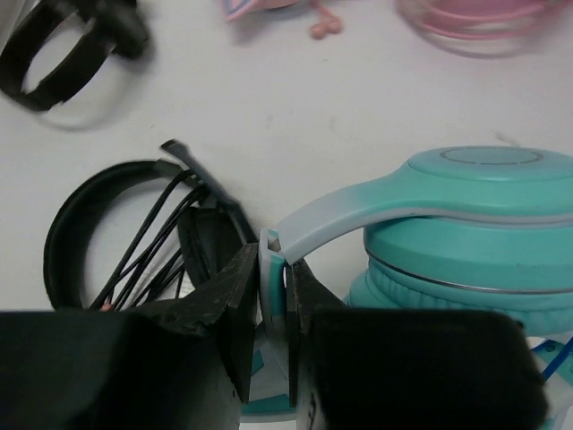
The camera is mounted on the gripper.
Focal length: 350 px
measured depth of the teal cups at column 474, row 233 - 10.6 cm
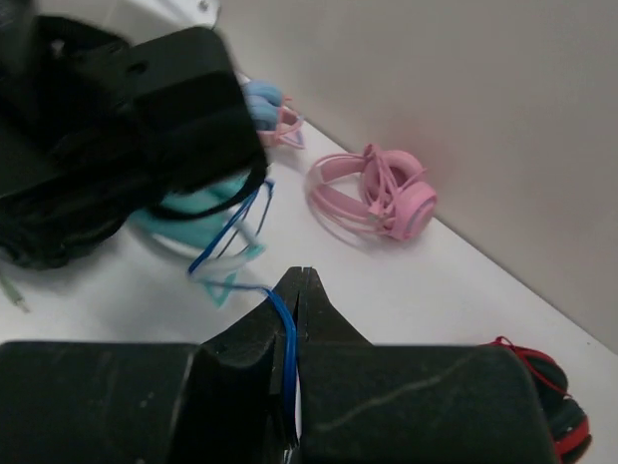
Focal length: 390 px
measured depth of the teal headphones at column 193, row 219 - 33.8 cm
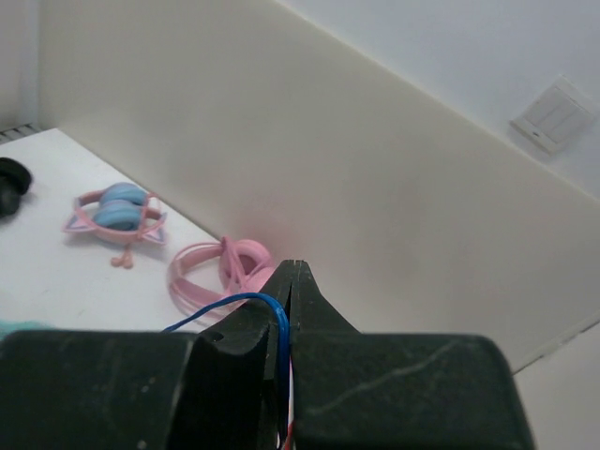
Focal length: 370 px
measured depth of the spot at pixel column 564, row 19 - 47.9 cm
